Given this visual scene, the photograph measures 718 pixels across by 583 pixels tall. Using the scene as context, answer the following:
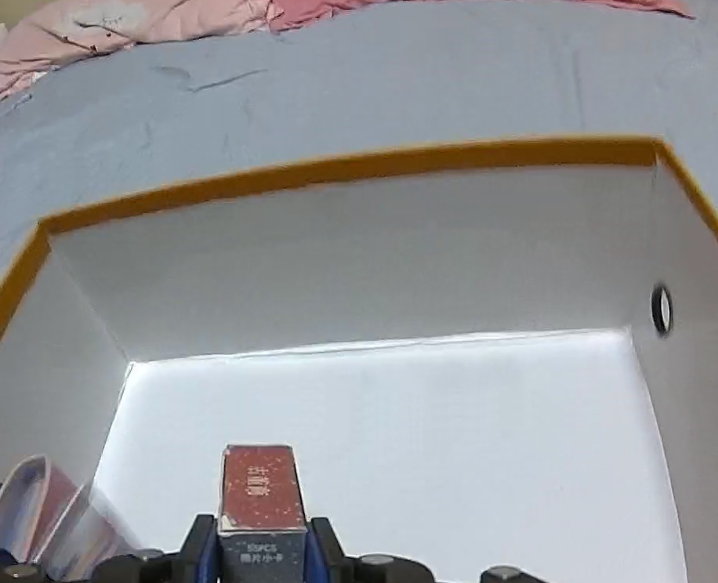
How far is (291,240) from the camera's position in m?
0.27

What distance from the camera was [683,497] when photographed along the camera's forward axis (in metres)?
0.22

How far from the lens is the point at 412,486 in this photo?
0.26 meters

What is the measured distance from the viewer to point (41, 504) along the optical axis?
0.512ft

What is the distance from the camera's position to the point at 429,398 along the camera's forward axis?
29.2 centimetres

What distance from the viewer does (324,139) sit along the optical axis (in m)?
0.53

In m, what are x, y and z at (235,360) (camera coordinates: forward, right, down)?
(0.330, -0.071, 0.039)

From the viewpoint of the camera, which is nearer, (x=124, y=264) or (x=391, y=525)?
(x=391, y=525)

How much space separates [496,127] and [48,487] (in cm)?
46.4

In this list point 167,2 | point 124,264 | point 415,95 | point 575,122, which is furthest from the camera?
point 167,2

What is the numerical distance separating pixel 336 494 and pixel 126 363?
6.31 inches

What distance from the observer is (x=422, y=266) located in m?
0.28

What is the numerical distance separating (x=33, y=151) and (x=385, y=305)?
600mm

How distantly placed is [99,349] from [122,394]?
0.03m

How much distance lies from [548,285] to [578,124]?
0.931ft

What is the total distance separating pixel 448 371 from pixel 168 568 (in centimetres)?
22.7

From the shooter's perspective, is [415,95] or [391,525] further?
[415,95]

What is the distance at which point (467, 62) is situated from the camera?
636 millimetres

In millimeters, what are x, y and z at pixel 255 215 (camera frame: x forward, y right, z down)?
(263, -46, -35)

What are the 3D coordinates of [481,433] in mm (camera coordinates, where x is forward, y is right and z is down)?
(272, 60, 66)

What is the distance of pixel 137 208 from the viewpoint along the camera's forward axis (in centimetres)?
26.1

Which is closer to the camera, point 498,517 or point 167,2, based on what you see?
point 498,517

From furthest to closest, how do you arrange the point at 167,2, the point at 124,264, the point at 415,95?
the point at 167,2, the point at 415,95, the point at 124,264
